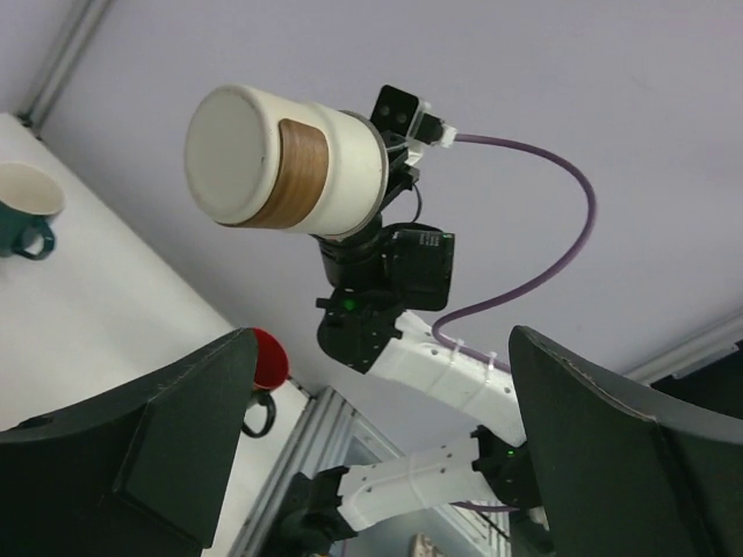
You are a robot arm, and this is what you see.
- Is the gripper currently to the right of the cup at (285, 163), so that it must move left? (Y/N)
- Y
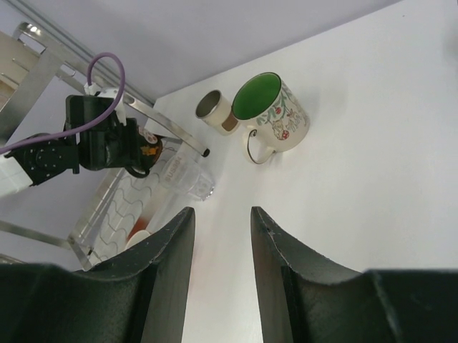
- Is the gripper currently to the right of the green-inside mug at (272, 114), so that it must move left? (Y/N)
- N
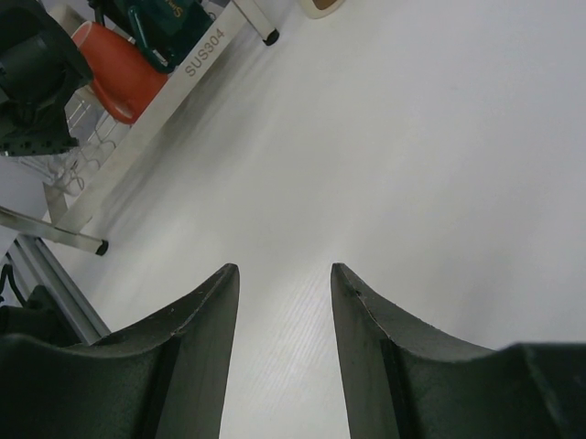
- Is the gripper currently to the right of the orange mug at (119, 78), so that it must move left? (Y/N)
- Y
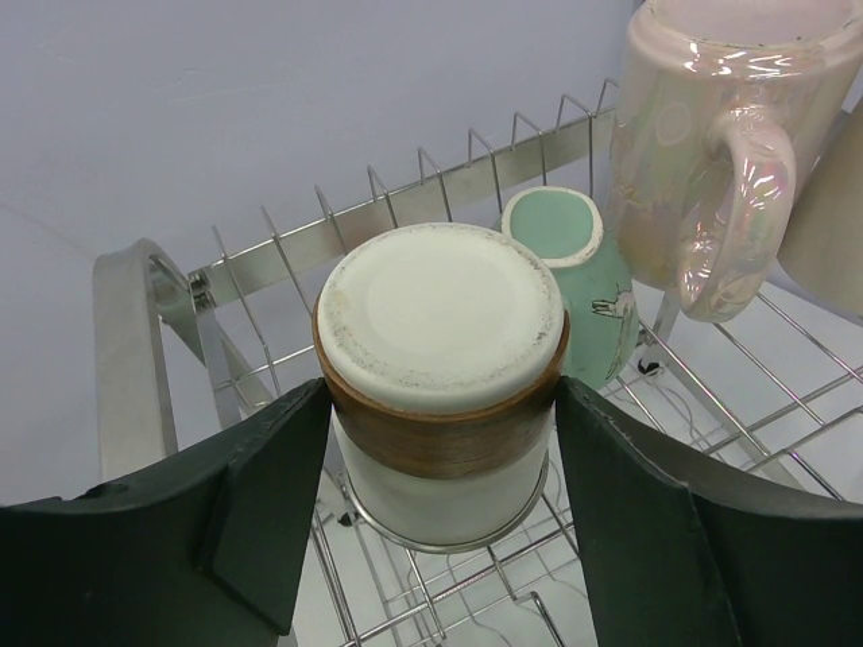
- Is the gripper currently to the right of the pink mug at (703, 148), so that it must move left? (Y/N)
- N
